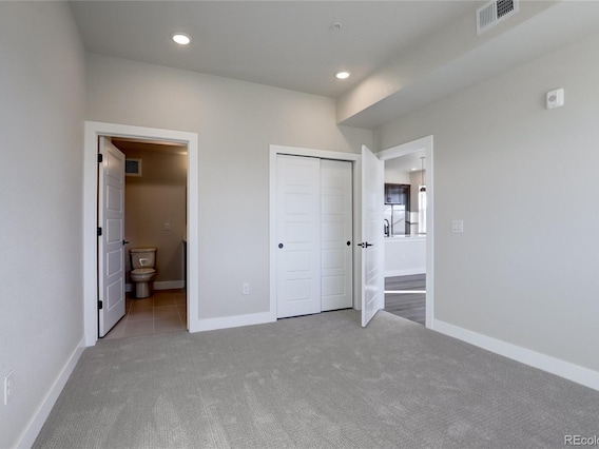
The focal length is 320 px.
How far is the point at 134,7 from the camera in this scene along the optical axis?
92.4 inches

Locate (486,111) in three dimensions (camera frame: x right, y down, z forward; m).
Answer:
(1.70, -1.03, 2.94)

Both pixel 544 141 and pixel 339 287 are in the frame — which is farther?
pixel 339 287

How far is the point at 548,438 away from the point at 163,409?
2.14 m

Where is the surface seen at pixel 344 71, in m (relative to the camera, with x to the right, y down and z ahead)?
(0.47, -1.61, 3.36)

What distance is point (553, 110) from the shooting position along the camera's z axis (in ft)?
8.12

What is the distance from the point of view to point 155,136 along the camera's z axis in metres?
3.18

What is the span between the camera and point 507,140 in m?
2.78

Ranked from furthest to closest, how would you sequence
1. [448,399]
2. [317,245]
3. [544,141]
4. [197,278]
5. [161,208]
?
1. [161,208]
2. [317,245]
3. [197,278]
4. [544,141]
5. [448,399]

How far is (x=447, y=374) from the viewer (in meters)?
2.41

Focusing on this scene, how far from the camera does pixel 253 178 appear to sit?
11.9ft

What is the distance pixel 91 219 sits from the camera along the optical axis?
2.96 meters

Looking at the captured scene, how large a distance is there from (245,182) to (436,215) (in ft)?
6.94

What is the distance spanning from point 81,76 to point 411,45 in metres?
2.93

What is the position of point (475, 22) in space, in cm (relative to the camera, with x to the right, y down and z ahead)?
(128, -148, 235)

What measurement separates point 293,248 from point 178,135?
5.89 ft

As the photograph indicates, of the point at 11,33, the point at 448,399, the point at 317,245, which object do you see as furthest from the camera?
the point at 317,245

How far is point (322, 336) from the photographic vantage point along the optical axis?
10.5ft

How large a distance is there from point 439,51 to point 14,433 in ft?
11.9

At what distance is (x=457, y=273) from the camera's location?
3238 millimetres

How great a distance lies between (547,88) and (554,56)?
0.73ft

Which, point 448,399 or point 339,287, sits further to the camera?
point 339,287

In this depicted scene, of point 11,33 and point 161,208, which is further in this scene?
point 161,208
